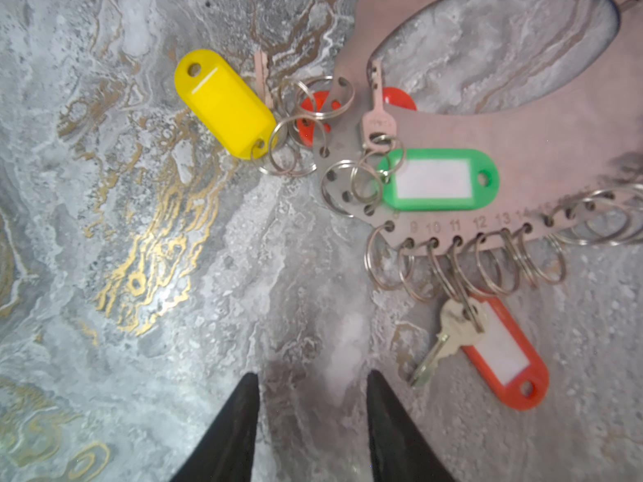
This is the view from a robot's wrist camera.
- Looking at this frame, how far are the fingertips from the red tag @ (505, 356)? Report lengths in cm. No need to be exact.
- Estimated at 8 cm.
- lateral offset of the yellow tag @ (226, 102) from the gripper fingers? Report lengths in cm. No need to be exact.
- Roughly 3 cm to the left.
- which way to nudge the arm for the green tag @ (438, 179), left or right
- Looks like right.
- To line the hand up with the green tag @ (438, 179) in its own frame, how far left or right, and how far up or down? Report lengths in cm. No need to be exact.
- It's 5 cm to the right and 6 cm up in the gripper's frame.
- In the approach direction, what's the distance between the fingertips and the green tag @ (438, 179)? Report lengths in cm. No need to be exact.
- Around 4 cm forward.
